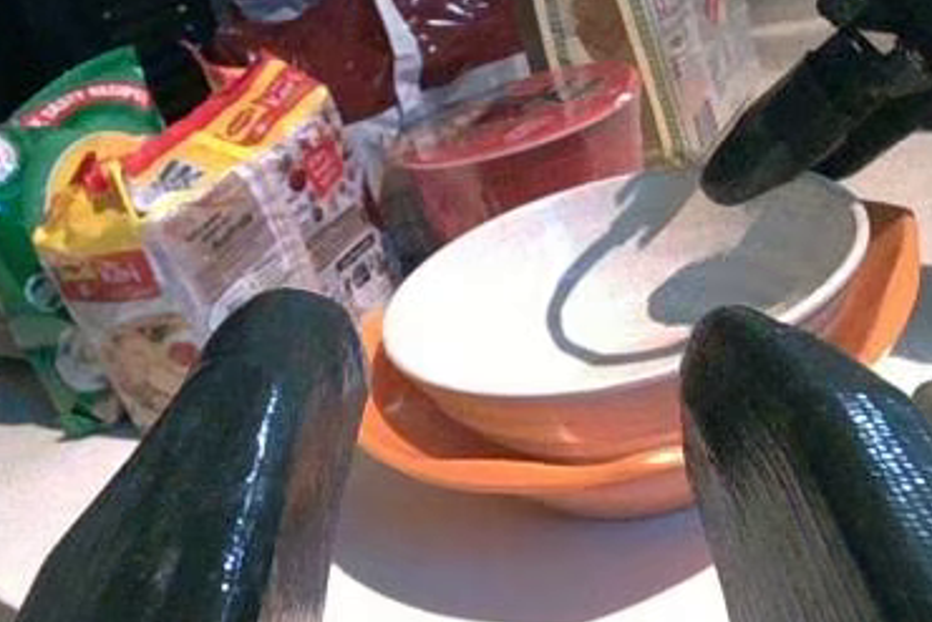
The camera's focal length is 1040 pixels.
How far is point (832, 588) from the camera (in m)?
0.067
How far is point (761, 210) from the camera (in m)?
0.371
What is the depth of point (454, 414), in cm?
31.7
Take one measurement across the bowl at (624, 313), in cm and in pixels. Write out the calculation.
True span ≈ 14.3 cm
Opposite edges: (412, 379), (864, 240)
Span in pixels = sqrt((864 - 412)^2 + (379 - 240)^2) = 473 px
